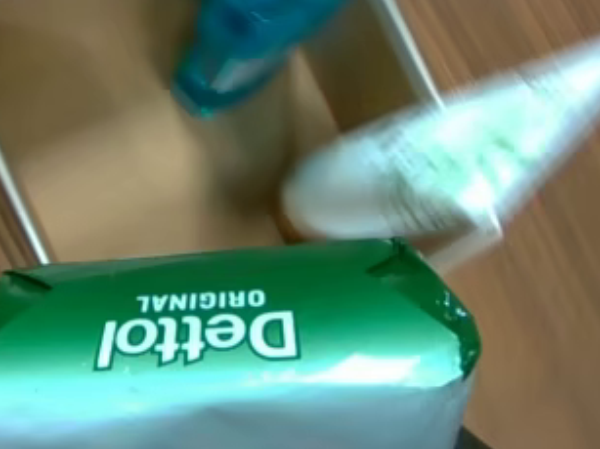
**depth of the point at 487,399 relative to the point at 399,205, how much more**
Close to 18.7 cm.

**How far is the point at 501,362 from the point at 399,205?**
About 23.0 cm.

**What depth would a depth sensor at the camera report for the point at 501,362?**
Approximately 41.2 cm.

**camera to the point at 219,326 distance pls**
That's 6.5 cm.

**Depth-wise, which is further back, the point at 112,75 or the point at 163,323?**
That's the point at 112,75.

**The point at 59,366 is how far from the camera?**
Somewhere near 6.1 cm.

